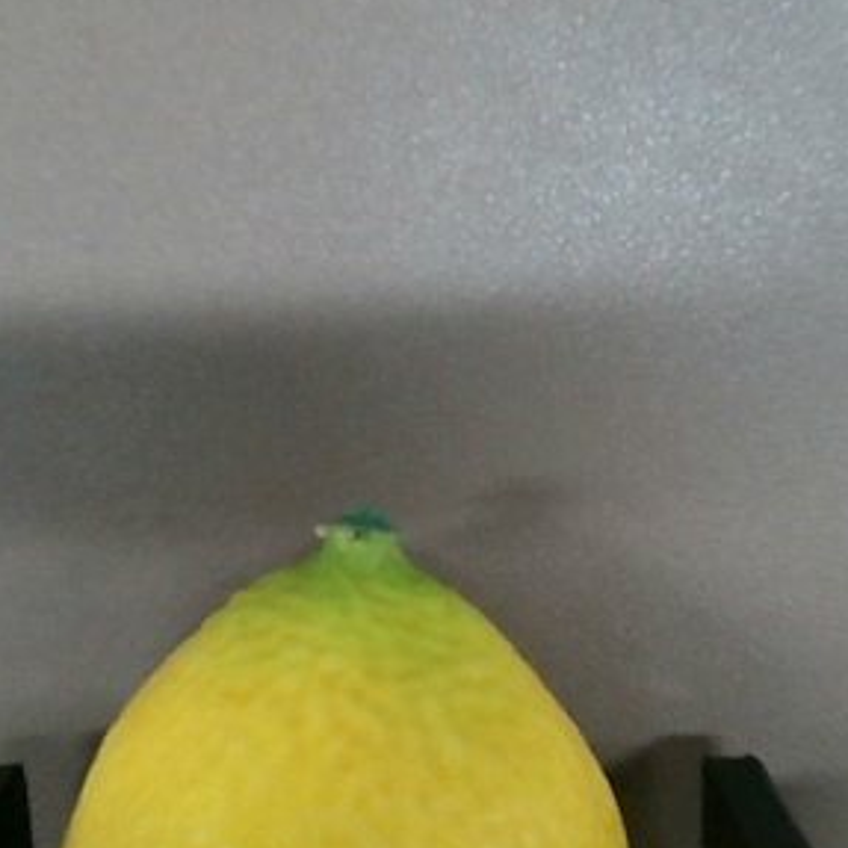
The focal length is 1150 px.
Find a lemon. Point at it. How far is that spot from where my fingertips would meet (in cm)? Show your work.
Where the fingertips would meet: at (369, 778), depth ≈ 16.4 cm
Lemon: at (350, 843), depth ≈ 10.4 cm
Forward = object depth - fingertip depth = 10.4 - 16.4 = -6.0 cm
Right of the fingertips ≈ 0.2 cm
Down from the fingertips ≈ -1.6 cm
Total distance = √(forward² + right² + down²) = √((-6.0)² + 0.2² + (-1.6)²) = 6.2 cm
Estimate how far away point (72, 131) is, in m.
0.15
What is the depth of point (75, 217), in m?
0.15
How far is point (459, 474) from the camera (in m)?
0.15
